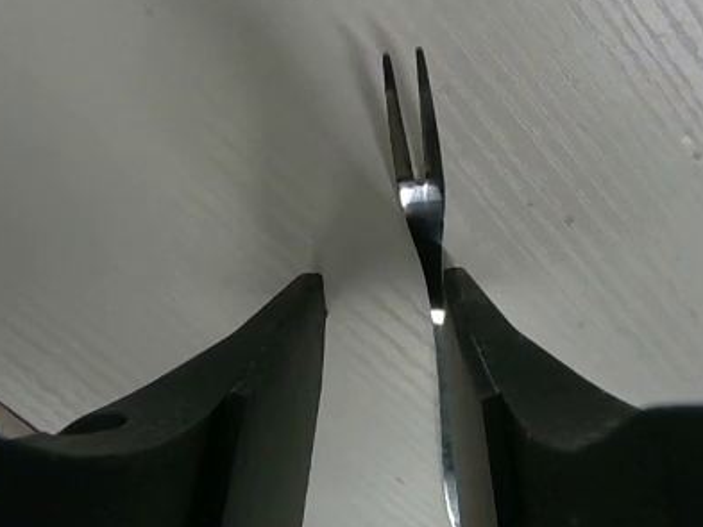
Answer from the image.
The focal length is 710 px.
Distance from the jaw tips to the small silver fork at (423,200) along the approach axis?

Close to 0.01 metres.

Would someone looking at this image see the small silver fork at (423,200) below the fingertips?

No.

